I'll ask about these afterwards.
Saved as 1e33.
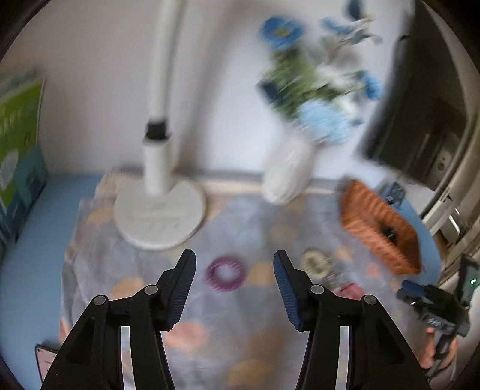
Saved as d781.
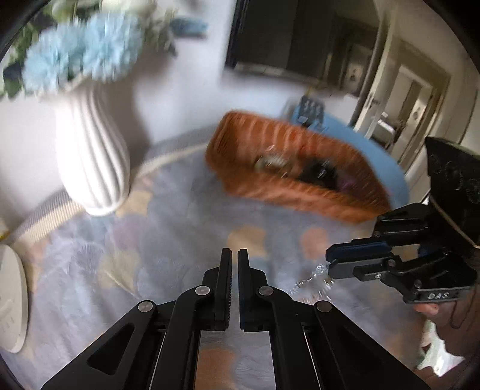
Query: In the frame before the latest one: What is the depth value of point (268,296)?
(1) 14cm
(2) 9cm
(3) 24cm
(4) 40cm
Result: 3
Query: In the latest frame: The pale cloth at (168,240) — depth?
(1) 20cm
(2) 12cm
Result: 1
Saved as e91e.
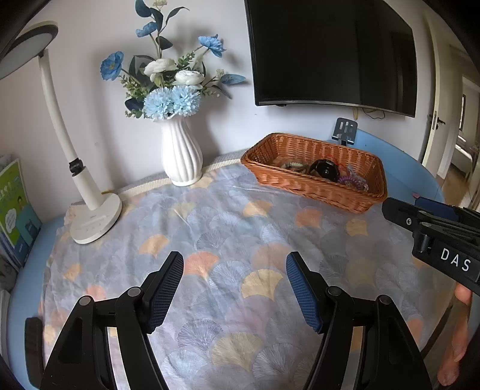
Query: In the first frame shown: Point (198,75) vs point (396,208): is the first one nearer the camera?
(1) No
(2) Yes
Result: 2
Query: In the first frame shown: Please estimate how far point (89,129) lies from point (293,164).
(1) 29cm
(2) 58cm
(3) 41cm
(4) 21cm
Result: 3
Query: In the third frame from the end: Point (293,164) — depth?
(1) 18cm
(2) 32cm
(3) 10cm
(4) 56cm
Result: 2
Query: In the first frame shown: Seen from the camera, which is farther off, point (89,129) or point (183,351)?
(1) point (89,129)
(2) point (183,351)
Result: 1
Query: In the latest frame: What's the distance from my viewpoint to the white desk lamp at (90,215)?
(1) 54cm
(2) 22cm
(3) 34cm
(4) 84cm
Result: 3
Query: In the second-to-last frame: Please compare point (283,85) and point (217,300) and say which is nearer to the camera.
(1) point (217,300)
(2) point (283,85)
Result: 1
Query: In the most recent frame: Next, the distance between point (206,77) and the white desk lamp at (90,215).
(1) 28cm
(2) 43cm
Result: 2
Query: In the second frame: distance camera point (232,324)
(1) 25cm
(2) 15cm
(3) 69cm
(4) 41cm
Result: 2
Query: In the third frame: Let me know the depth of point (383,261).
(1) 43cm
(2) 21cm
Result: 2
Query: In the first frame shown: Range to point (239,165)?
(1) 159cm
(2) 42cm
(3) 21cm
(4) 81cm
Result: 2
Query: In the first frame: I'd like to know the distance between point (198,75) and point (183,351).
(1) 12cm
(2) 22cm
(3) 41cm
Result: 3
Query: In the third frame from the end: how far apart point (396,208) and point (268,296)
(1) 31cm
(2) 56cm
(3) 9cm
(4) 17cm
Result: 2
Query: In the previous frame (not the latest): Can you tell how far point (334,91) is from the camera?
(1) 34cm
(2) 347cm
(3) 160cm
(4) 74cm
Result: 4
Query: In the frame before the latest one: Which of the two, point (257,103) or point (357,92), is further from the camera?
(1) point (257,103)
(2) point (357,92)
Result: 2
